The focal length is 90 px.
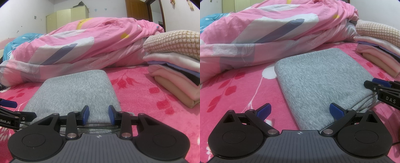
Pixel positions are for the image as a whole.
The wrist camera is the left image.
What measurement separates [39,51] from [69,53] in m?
0.150

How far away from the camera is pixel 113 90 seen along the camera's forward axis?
0.729 ft

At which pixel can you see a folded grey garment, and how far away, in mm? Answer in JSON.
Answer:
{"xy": [76, 90], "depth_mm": 226}

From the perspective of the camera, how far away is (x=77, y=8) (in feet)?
5.408

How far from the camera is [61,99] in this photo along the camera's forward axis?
0.201m

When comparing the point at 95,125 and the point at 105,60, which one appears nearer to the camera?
the point at 95,125

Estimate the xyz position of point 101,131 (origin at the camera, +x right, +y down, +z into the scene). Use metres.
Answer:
(0.004, 0.064, 0.120)

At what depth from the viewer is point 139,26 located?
1.682 feet

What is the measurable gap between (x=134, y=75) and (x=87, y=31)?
13.54 inches

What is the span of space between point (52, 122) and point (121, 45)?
0.476 metres

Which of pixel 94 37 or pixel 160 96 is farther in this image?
pixel 94 37

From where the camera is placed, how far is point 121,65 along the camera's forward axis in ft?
1.735

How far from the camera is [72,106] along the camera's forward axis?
0.528 feet

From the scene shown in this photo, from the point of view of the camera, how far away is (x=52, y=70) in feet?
1.288

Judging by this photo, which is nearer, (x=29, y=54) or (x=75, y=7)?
(x=29, y=54)

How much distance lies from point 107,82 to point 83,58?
0.231 meters

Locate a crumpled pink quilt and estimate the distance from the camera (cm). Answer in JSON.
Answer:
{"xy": [87, 47], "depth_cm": 38.1}

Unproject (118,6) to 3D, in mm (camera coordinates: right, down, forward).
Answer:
(544, -2208, 1859)

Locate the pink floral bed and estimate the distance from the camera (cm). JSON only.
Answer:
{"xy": [143, 100], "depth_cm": 24.8}

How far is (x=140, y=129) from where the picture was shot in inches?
2.76
